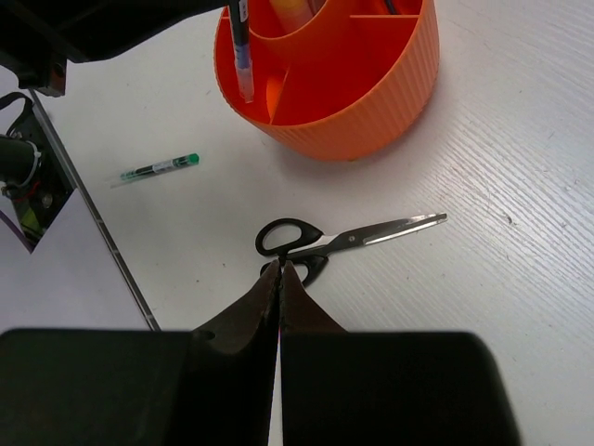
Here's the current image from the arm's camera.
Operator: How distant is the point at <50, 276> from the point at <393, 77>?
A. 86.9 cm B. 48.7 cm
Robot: B.
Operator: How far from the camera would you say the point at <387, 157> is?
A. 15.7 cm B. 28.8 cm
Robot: B.
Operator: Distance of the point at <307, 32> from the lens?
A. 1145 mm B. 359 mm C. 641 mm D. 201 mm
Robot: D.
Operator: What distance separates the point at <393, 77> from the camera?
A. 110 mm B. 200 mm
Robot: B.
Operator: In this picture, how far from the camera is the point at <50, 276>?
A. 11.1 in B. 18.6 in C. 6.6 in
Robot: B.
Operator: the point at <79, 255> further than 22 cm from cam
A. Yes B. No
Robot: A.
